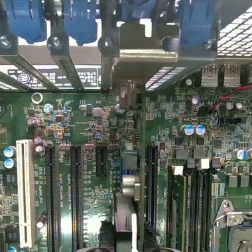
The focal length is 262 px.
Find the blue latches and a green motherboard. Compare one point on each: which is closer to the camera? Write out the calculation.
Blue latches: pixel (76, 16), depth ≈ 9.0 cm
Green motherboard: pixel (102, 141), depth ≈ 21.7 cm
Depths: 9.0 < 21.7
Closer: blue latches
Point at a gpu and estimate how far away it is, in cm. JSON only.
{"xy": [126, 217], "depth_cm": 14.1}
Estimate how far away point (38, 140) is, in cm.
20.4
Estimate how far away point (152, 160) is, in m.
0.21
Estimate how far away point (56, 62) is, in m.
0.12
